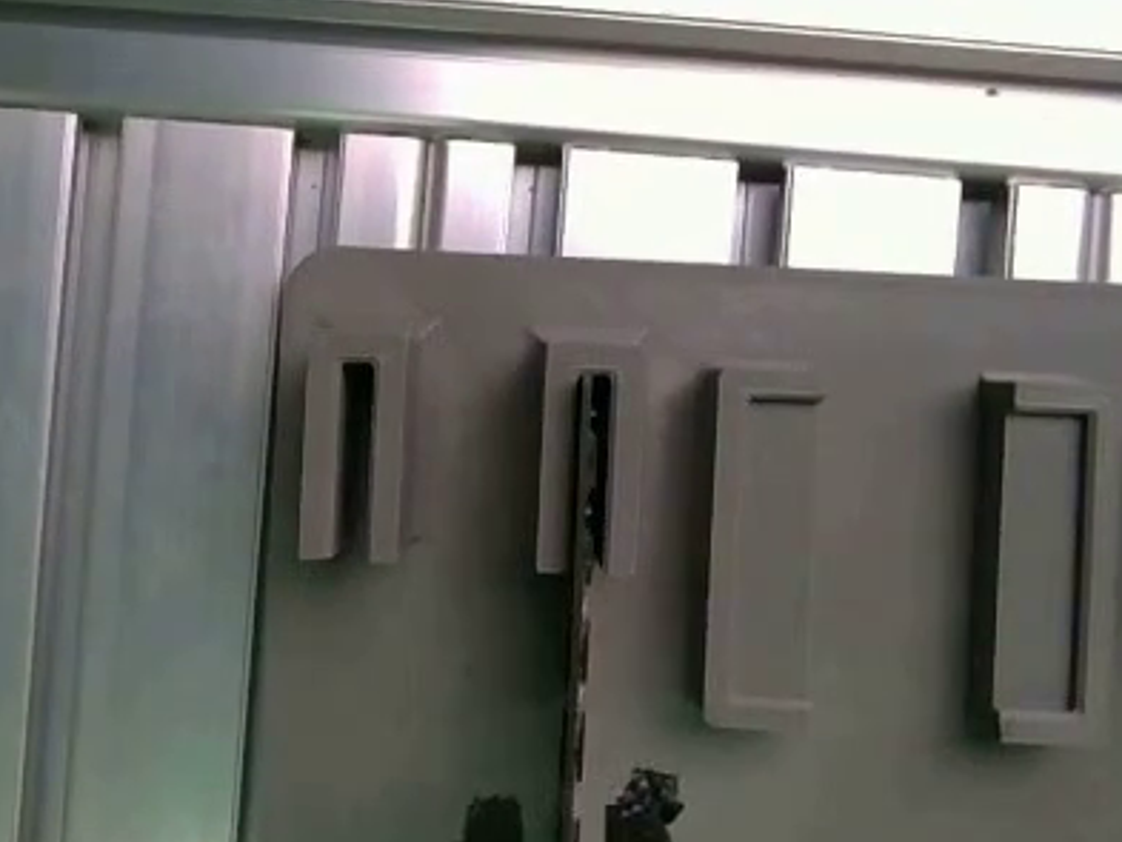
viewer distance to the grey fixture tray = 19.3 cm
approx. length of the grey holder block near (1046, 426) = 5.9 cm
